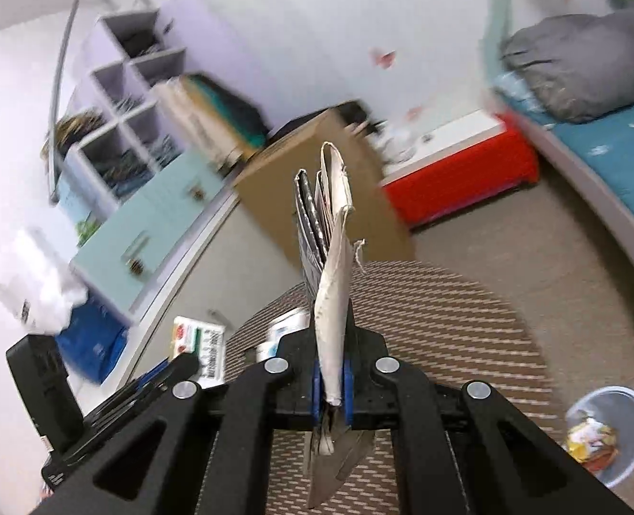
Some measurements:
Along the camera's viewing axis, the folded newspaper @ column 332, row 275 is 9 centimetres out.
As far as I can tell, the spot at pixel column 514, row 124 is 114 centimetres from the camera.
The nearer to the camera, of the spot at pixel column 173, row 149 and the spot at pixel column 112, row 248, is the spot at pixel column 112, row 248.
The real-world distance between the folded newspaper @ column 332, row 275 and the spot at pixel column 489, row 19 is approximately 169 centimetres.
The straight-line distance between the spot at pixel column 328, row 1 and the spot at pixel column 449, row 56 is 69 centimetres.
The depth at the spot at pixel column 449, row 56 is 114 centimetres.
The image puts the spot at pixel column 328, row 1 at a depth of 107 centimetres.
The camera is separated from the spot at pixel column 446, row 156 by 123 centimetres.
